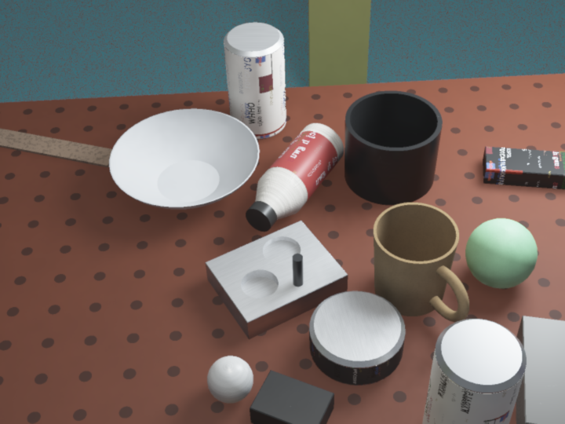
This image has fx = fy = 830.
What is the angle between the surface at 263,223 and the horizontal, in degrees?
90°
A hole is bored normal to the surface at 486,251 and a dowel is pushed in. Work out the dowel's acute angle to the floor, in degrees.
39°
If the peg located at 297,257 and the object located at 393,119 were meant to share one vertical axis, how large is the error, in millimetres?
206mm
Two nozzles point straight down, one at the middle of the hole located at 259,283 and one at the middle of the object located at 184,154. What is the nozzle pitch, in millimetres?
191mm
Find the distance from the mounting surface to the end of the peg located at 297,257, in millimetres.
36mm
